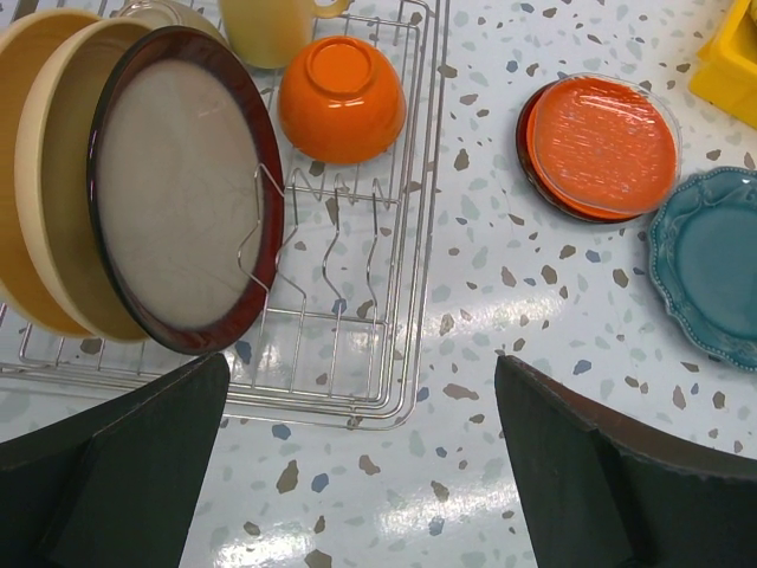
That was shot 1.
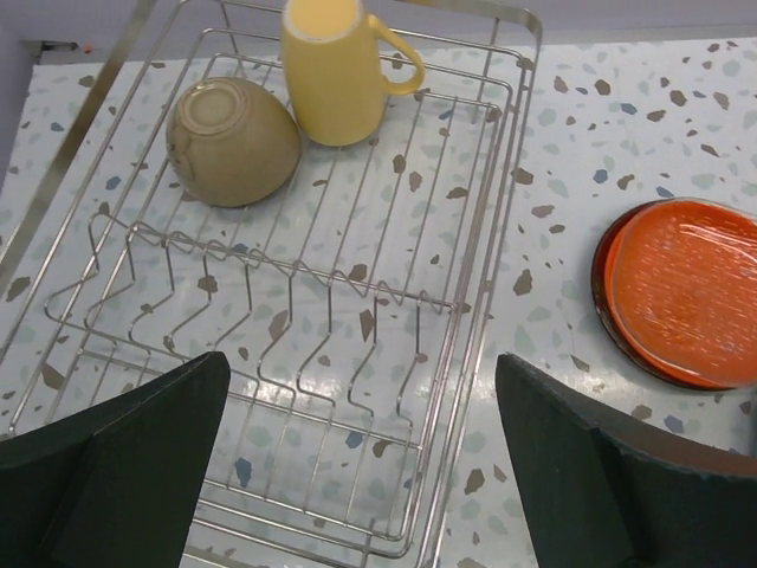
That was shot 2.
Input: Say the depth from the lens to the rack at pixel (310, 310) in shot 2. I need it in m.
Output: 0.388 metres
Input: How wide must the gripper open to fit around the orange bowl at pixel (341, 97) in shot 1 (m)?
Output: 0.107 metres
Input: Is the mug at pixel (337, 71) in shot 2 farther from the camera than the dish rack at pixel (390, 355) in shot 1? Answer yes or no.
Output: no
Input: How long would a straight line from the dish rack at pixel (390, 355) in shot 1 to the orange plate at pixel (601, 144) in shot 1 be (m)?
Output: 0.290 metres
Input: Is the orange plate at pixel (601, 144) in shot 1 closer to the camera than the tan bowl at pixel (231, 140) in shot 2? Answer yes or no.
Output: no
